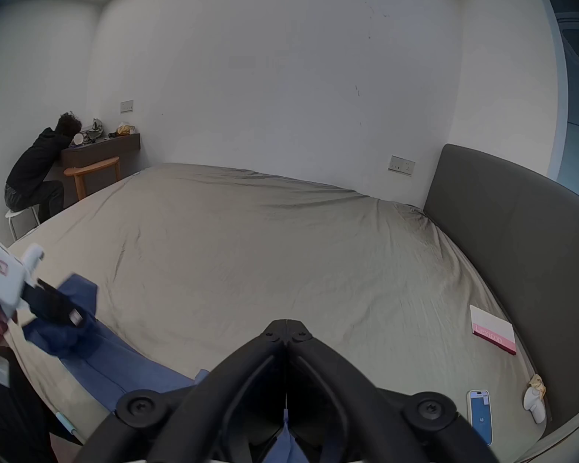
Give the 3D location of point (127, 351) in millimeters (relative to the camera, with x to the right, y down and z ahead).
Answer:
(-308, 227, 277)

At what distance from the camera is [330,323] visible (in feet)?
1.423

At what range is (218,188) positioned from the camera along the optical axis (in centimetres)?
104.2

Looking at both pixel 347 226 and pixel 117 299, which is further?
pixel 347 226

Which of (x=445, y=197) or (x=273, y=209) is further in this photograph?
(x=445, y=197)

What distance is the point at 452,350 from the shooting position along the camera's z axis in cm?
36.7

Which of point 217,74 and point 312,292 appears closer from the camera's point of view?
point 312,292

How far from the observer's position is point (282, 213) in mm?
881

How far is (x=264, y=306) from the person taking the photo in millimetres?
454

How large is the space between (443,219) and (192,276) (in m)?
1.267

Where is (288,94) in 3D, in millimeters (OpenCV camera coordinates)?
(-7, -841, 1116)

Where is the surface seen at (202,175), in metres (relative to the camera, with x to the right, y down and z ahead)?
(-0.538, -0.344, 1.198)

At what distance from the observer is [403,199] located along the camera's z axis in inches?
51.63

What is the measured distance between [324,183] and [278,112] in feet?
1.810

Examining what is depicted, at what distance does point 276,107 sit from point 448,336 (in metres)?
1.389

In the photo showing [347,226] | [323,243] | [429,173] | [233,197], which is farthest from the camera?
[429,173]

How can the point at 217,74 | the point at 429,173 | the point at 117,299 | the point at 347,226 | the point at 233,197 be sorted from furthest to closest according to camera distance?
1. the point at 429,173
2. the point at 217,74
3. the point at 233,197
4. the point at 347,226
5. the point at 117,299

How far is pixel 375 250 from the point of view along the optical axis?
2.390 ft

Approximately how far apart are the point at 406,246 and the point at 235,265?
679mm

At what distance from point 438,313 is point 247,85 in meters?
1.494

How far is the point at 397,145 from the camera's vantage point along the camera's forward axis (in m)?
1.159

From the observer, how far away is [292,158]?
1305 millimetres

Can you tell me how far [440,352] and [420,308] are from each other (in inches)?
5.95
